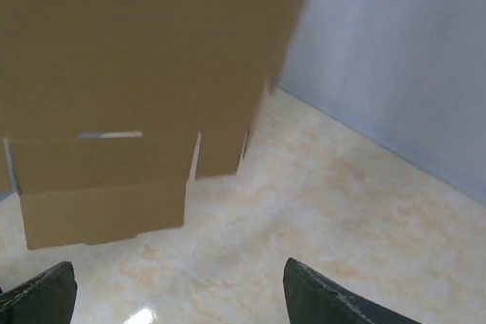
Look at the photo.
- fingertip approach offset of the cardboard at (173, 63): 21.2 centimetres
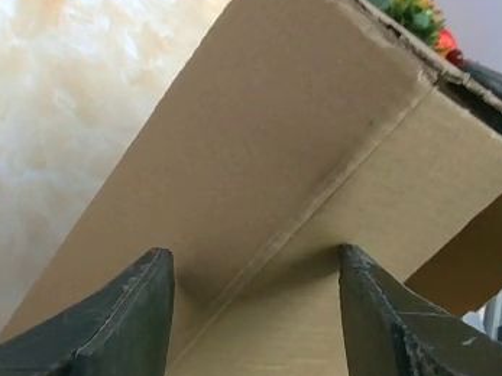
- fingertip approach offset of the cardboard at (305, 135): 1.3 centimetres
